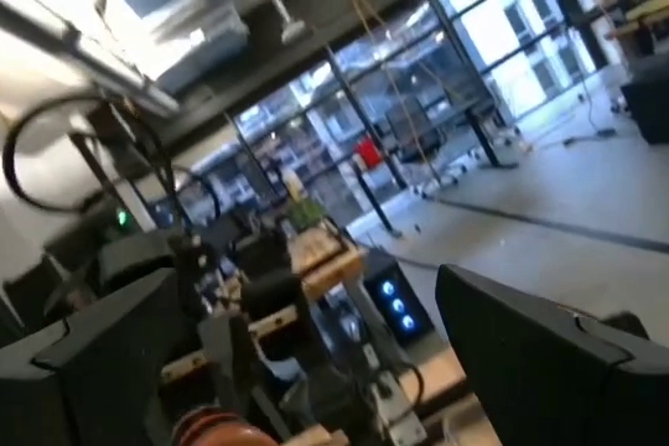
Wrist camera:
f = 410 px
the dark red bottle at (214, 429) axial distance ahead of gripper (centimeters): 5.2
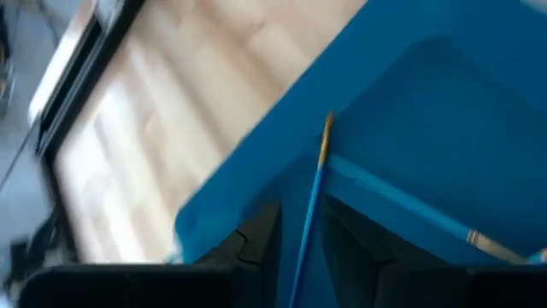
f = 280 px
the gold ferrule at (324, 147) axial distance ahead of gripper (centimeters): 12.5
